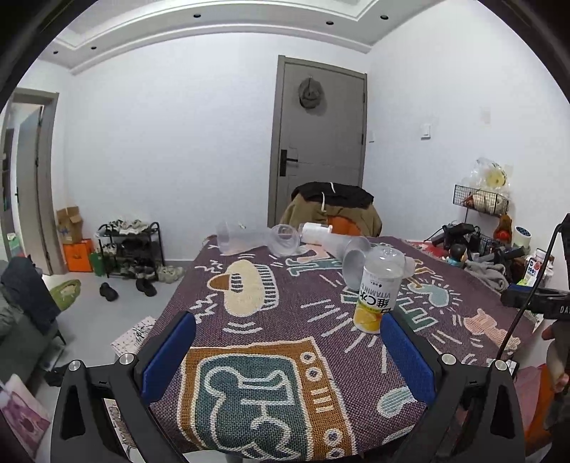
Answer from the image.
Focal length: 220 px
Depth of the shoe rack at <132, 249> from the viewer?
157.3 centimetres.

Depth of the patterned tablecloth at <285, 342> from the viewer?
28.8 centimetres.

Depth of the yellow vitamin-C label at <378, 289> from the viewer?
28.1 centimetres.

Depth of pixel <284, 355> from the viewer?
26.5 centimetres.

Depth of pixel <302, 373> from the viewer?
23.7 centimetres.

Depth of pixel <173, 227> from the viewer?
180.7 centimetres.

